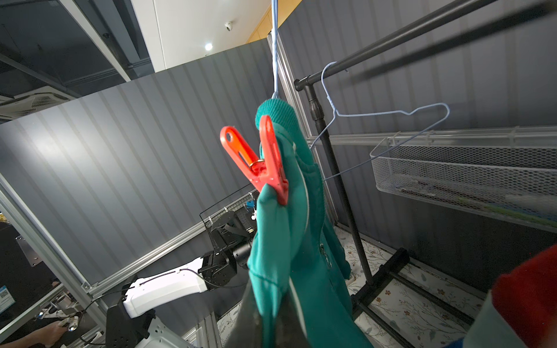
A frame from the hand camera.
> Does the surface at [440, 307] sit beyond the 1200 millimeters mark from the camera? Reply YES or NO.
NO
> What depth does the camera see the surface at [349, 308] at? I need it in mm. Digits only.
141
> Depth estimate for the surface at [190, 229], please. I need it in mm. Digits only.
791
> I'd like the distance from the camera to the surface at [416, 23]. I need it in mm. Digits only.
270
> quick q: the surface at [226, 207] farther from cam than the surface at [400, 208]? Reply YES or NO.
YES
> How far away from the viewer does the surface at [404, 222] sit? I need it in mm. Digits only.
720
